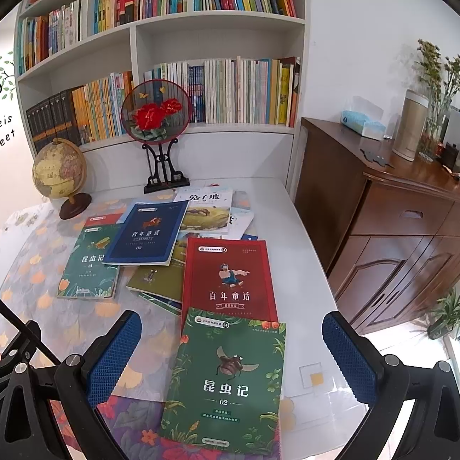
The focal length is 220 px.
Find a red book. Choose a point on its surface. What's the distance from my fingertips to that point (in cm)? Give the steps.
Where the fingertips would meet: pixel (232, 311), depth ≈ 12.9 cm
Red book: pixel (226, 274), depth ≈ 40.7 cm
Ahead = object depth - fingertip depth = 40.7 - 12.9 = 27.8 cm
Right of the fingertips ≈ -0.7 cm
Down from the fingertips ≈ 0.7 cm
Distance = √(ahead² + right² + down²) = √(27.8² + (-0.7)² + 0.7²) = 27.8 cm
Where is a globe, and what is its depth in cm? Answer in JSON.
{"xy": [59, 166], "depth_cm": 44.9}
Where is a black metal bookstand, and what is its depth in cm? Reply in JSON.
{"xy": [177, 179], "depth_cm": 67.7}
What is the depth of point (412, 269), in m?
0.581
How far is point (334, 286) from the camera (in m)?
0.582
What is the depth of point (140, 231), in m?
0.484
